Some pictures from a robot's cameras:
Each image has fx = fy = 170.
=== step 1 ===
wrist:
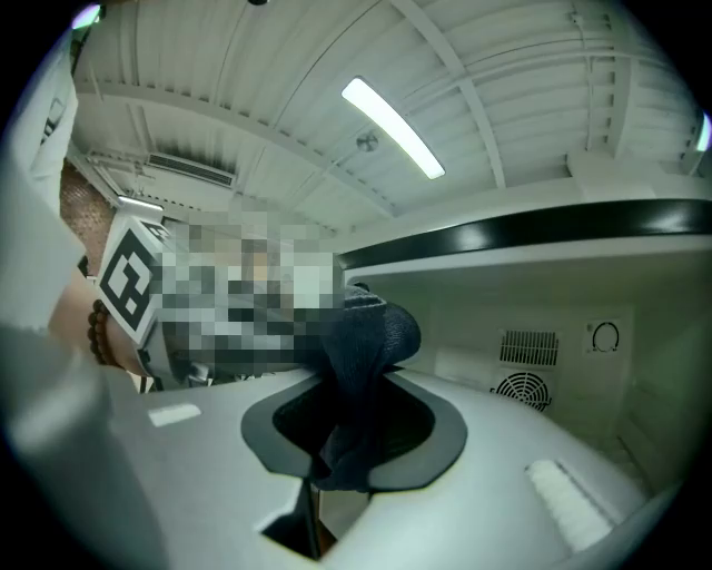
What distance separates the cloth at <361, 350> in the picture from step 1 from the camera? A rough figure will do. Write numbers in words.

Nine centimetres.

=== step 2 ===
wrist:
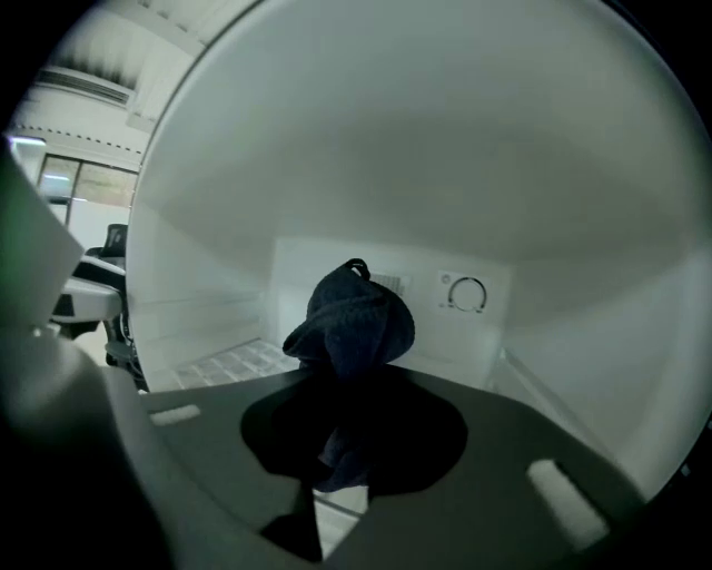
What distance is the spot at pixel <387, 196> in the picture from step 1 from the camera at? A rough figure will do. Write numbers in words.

Two hundred fifty-four centimetres.

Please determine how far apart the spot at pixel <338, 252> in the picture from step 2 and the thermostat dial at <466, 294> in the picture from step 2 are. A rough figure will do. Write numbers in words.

Seventeen centimetres.

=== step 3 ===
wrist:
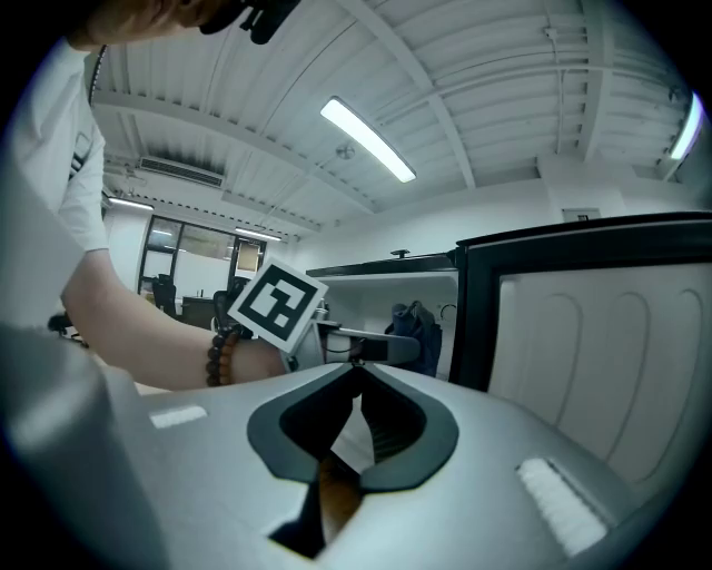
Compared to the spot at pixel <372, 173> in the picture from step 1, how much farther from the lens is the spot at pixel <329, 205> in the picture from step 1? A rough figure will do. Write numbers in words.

Eighty-eight centimetres.

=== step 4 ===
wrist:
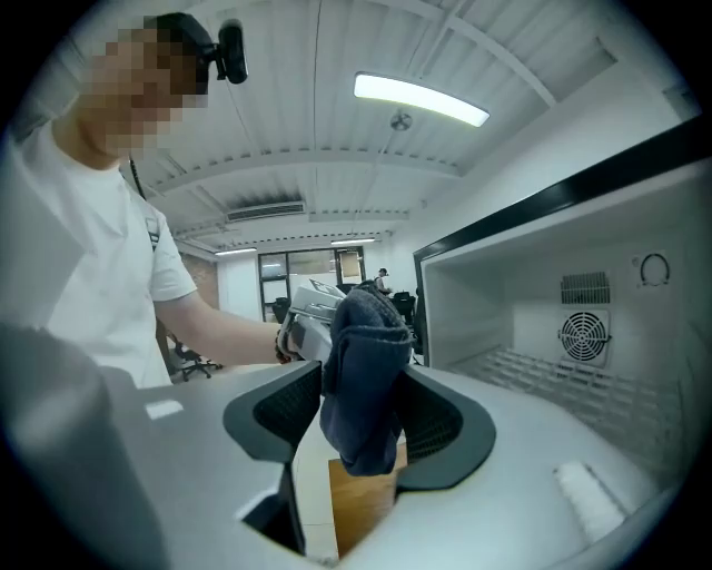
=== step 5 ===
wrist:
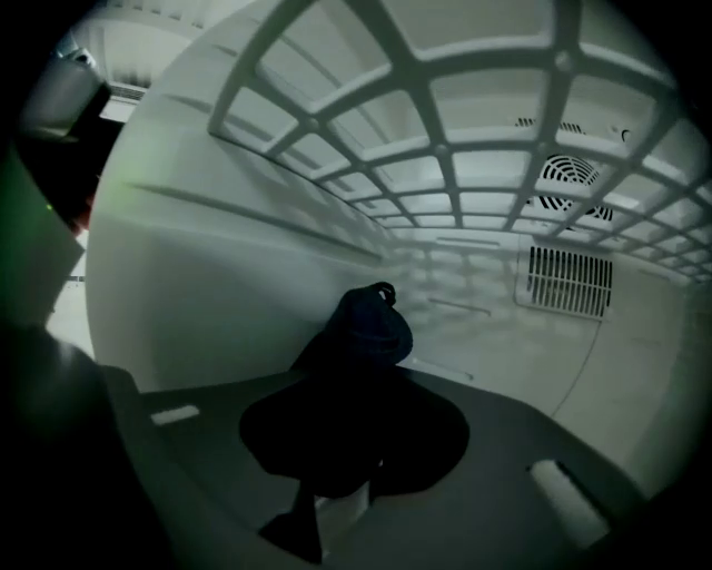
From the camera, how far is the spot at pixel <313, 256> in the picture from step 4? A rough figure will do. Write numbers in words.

Four hundred forty-two centimetres.

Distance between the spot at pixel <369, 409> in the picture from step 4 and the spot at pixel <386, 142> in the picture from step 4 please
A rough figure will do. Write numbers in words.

Two hundred forty-six centimetres.

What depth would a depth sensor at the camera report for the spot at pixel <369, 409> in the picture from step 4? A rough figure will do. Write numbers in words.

Eight centimetres.

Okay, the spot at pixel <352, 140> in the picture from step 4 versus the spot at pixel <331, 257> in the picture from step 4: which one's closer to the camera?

The spot at pixel <352, 140> in the picture from step 4.

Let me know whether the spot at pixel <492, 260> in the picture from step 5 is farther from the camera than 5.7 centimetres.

Yep.

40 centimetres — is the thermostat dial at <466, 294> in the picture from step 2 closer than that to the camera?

Yep.

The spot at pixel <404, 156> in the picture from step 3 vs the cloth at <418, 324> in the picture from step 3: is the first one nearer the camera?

Nope.

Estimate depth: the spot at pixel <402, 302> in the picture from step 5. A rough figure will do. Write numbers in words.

Seventeen centimetres.

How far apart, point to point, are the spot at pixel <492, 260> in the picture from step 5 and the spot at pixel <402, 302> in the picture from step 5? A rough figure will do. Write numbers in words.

Nine centimetres.

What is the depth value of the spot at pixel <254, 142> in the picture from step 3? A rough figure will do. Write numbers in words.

One hundred forty-four centimetres.

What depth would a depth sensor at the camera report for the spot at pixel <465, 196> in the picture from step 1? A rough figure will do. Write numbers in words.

One hundred ninety-four centimetres.

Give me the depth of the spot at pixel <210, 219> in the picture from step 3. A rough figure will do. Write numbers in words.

Three hundred twenty-eight centimetres.

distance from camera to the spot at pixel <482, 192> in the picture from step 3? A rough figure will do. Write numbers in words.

One hundred seventy-six centimetres.

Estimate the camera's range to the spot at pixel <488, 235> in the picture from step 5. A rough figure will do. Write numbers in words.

Twelve centimetres.

